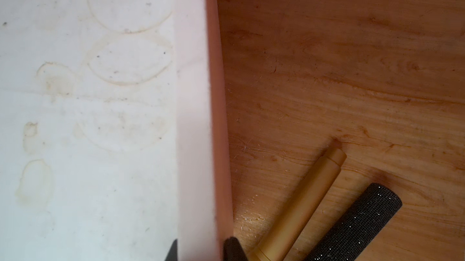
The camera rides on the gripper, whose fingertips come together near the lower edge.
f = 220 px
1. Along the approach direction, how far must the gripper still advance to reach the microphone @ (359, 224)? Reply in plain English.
The forward distance from the fingertips along the gripper's pointing direction to the microphone @ (359, 224) is 13.6cm.
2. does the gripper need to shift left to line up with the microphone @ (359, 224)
No
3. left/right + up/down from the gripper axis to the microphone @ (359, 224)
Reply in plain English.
To line the gripper up with the microphone @ (359, 224) in its own frame, it should move 19.5cm right and 14.0cm down.
